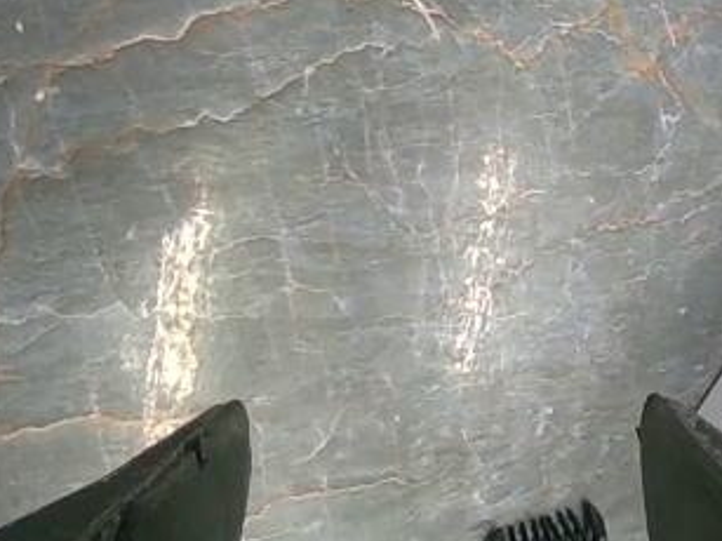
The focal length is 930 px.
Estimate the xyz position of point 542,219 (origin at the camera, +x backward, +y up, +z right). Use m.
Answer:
(-0.281, 0.015, 0.056)

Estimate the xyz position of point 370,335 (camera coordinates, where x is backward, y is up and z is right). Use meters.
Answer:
(-0.262, -0.018, 0.003)

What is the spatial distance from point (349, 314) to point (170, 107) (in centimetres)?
7.4

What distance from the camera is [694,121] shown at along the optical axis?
0.990 feet

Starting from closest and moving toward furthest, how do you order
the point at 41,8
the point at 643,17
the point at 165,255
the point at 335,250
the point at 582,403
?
1. the point at 41,8
2. the point at 165,255
3. the point at 335,250
4. the point at 643,17
5. the point at 582,403

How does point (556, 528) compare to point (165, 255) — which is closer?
point (165, 255)

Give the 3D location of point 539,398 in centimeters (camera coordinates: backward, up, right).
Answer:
(-29.6, -4.2, 5.9)

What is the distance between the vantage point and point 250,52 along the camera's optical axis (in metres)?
0.230

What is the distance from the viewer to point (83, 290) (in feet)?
0.734

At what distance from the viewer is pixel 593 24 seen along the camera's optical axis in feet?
0.900

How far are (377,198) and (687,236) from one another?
0.123 metres

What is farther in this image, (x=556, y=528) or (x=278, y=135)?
(x=556, y=528)

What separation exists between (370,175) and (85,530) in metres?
0.170

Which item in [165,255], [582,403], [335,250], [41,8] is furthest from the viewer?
[582,403]

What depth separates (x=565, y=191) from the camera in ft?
0.929

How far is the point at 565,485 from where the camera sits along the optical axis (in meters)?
0.310

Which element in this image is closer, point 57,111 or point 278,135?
point 57,111

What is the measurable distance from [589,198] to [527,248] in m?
0.027

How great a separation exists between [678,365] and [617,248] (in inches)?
2.26

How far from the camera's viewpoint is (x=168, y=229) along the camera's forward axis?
0.230 meters

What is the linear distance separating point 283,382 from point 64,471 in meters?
0.059

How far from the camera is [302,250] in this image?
24.7 centimetres

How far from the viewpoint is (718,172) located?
1.025 feet
